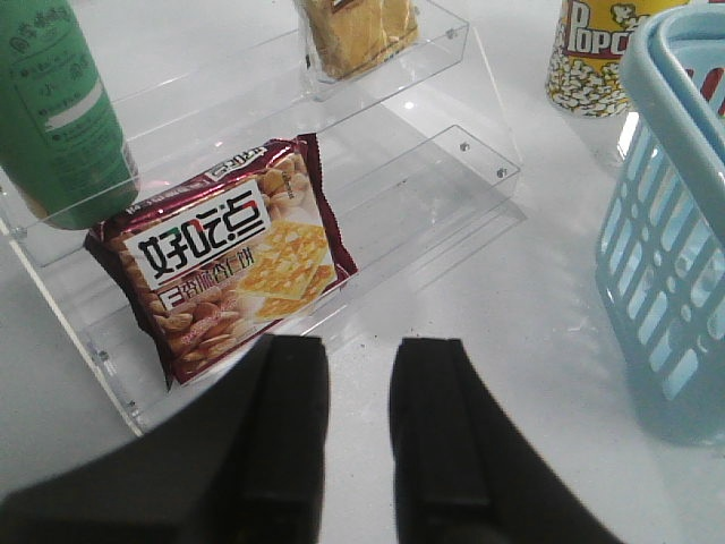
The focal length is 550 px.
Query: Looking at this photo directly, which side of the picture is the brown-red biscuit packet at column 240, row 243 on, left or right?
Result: left
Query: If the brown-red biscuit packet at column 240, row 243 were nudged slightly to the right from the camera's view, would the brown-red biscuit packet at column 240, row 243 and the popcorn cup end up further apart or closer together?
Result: closer together
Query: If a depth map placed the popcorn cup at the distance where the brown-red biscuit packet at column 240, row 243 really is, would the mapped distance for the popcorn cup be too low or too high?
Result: too low
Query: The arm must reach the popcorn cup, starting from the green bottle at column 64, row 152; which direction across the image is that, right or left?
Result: right
